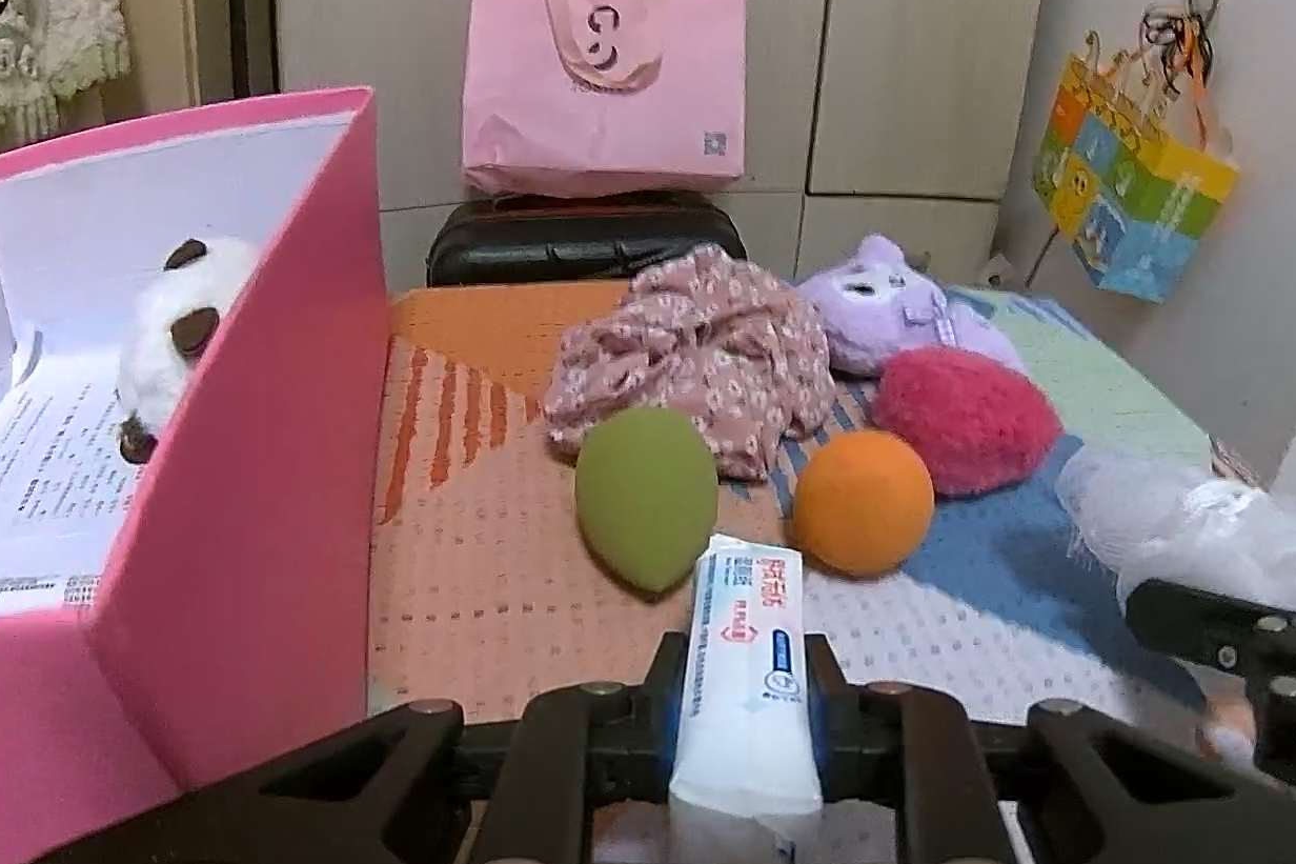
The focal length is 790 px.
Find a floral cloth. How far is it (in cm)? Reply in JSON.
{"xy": [708, 339], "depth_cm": 27.2}
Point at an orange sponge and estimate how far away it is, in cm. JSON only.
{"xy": [866, 490], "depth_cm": 21.6}
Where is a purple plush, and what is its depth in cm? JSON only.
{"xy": [877, 305], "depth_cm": 30.9}
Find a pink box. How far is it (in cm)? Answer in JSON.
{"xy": [217, 647], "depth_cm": 8.0}
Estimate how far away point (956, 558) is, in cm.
24.0
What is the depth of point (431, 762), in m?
0.083
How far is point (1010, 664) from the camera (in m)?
0.205
